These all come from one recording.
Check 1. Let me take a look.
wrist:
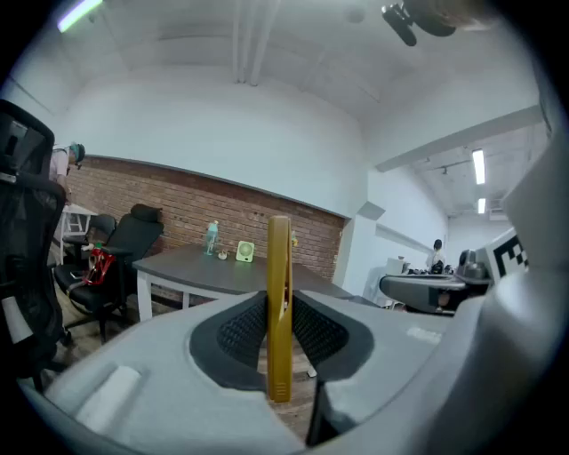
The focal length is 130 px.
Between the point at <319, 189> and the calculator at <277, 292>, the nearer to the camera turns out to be the calculator at <277, 292>.
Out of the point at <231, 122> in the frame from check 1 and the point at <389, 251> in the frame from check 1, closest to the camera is the point at <231, 122> in the frame from check 1.
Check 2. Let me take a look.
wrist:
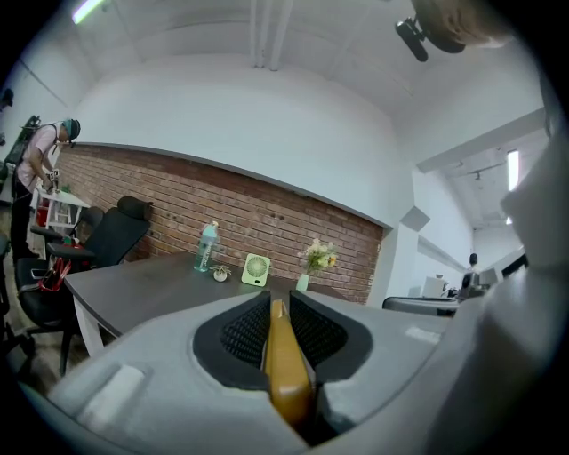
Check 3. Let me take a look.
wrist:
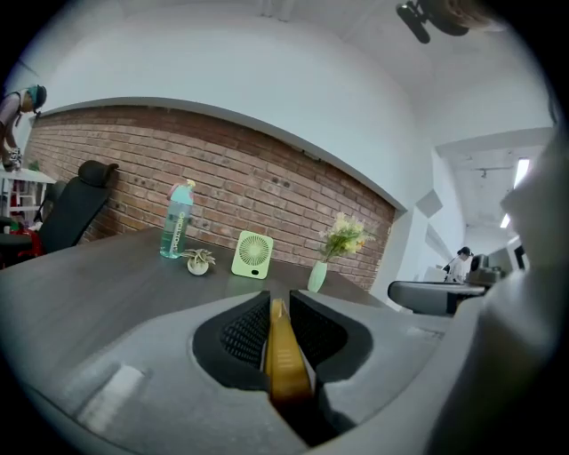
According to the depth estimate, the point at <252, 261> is 0.49 metres from the camera.
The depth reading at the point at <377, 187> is 0.82 metres.
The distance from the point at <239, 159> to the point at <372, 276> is 1.42 metres.
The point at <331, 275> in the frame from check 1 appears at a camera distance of 1.65 metres.
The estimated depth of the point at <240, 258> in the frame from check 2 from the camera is 0.95 metres.
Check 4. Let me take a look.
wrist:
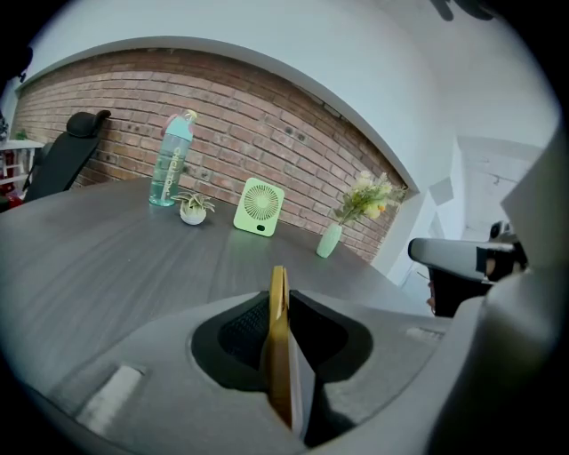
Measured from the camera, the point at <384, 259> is 1.02 metres away.
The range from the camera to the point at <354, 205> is 0.40 metres.
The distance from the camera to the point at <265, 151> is 0.59 metres.
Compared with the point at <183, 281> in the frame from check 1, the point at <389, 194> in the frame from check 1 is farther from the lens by 1.40 metres.
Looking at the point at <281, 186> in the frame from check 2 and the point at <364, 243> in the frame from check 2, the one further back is the point at <364, 243> in the frame from check 2.
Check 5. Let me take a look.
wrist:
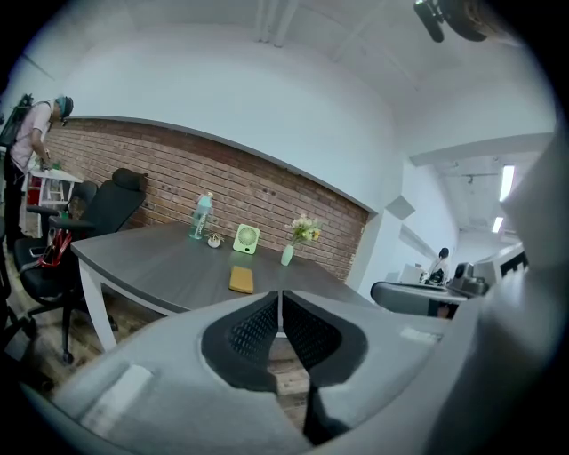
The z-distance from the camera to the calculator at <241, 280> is 0.43 metres.
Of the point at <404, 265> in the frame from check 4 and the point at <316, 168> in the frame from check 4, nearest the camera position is the point at <316, 168> in the frame from check 4.
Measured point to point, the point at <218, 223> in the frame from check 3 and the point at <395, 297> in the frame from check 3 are 0.75 metres apart.
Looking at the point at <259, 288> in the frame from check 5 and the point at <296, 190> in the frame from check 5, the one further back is the point at <296, 190> in the frame from check 5.
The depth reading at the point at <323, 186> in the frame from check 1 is 1.48 metres.
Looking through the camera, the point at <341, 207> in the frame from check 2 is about 1.06 metres away.
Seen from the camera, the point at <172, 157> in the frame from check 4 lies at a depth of 0.27 metres.
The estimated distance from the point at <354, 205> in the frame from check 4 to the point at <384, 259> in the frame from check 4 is 0.97 metres.
